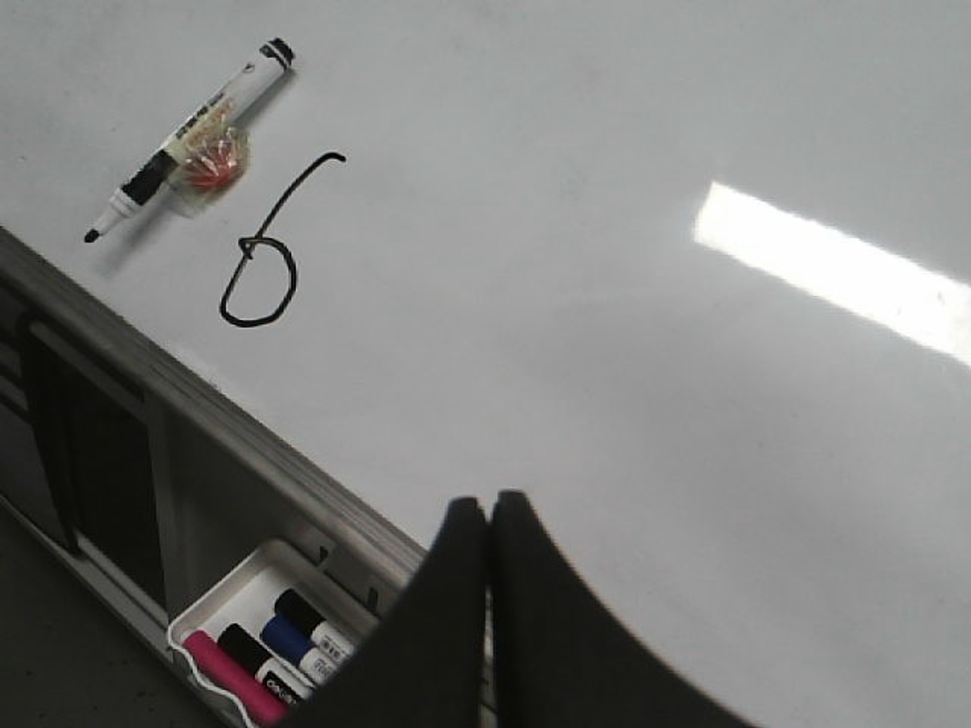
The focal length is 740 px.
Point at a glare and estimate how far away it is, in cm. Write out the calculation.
Position in the image: (817, 258)
Opposite edges: (828, 301), (856, 239)
Span in pixels = sqrt((856 - 828)**2 + (301 - 239)**2) = 68 px
True span ~ 2.9 cm
Distance from the camera = focal length * true span / span in pixels = 740 * 2.9 / 68 = 31.6 cm
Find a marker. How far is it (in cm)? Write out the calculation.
Position in the image: (270, 61)
Opposite edges: (84, 238), (287, 46)
Span in pixels = sqrt((287 - 84)**2 + (238 - 46)**2) = 279 px
True span ~ 14.3 cm
Distance from the camera = focal length * true span / span in pixels = 740 * 14.3 / 279 = 37.9 cm
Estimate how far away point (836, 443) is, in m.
0.296
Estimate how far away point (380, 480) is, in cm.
34.0
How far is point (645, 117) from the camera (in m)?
0.347
